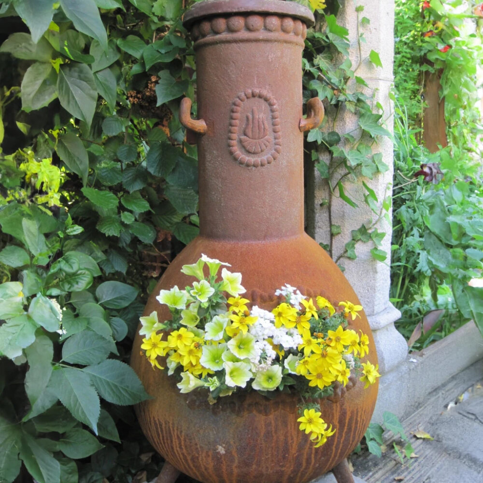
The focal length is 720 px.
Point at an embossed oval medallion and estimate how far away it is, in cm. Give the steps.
Location: (255, 128)
Edges: (254, 89), (255, 166)
Size in the image = sqrt((255 - 254)**2 + (166 - 89)**2) = 77 px
True size ~ 13.0 cm
Depth = focal length * true size / size in the image = 720 * 13.0 / 77 = 121.6 cm
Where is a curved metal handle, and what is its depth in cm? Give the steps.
Location: (188, 119)
Edges: (181, 99), (201, 134)
Size in the image = sqrt((201 - 181)**2 + (134 - 99)**2) = 40 px
True size ~ 6.8 cm
Depth = focal length * true size / size in the image = 720 * 6.8 / 40 = 122.4 cm
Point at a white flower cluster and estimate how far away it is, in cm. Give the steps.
Location: (272, 333)
Edges: (250, 314), (296, 350)
Size in the image = sqrt((296 - 250)**2 + (350 - 314)**2) = 58 px
True size ~ 8.6 cm
Depth = focal length * true size / size in the image = 720 * 8.6 / 58 = 106.8 cm
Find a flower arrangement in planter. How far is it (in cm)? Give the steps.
Location: (255, 343)
Edges: (141, 318), (377, 374)
Size in the image = sqrt((377 - 141)**2 + (374 - 318)**2) = 243 px
True size ~ 36.3 cm
Depth = focal length * true size / size in the image = 720 * 36.3 / 243 = 107.6 cm
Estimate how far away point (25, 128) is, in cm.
131.2
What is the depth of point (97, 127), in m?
1.441
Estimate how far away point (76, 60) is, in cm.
120.4
